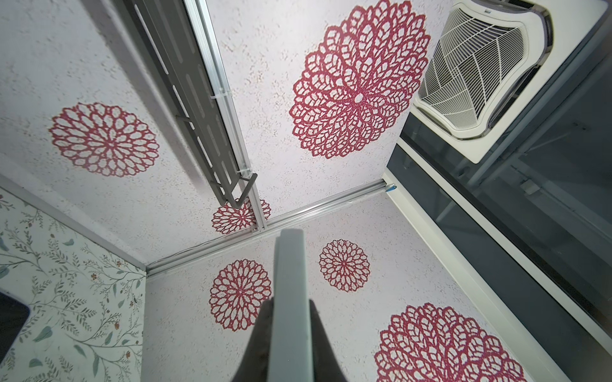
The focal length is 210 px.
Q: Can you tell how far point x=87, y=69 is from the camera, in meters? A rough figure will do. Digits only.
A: 0.35
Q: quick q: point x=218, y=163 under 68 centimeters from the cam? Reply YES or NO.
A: YES
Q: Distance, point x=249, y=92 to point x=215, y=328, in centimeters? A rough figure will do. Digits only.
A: 65
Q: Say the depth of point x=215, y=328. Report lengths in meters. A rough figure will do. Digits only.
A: 0.66
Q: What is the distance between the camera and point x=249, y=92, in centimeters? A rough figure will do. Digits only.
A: 45
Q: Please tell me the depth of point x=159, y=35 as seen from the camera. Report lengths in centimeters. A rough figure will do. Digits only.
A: 28
